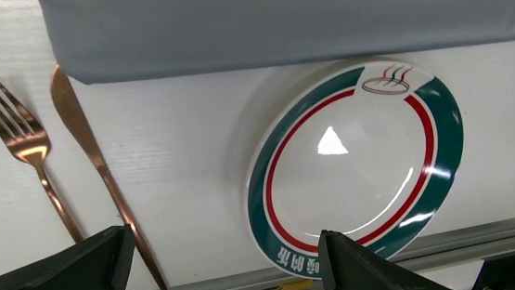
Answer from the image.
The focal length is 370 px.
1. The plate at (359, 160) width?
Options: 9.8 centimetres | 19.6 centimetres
19.6 centimetres
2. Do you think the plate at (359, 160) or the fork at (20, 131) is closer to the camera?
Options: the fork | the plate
the fork
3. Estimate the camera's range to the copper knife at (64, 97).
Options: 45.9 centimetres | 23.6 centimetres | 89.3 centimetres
23.6 centimetres
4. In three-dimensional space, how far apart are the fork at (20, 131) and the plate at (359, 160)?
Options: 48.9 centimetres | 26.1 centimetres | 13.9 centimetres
26.1 centimetres
